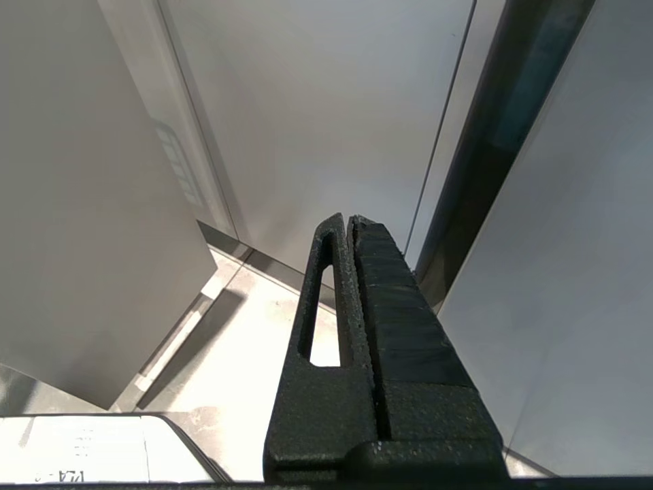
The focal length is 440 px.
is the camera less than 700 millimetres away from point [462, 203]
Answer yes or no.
yes
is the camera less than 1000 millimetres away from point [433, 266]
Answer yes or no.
yes
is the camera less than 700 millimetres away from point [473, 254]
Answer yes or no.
yes
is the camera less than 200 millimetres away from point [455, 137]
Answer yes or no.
no
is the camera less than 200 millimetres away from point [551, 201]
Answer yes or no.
no
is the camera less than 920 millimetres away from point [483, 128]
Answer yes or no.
yes
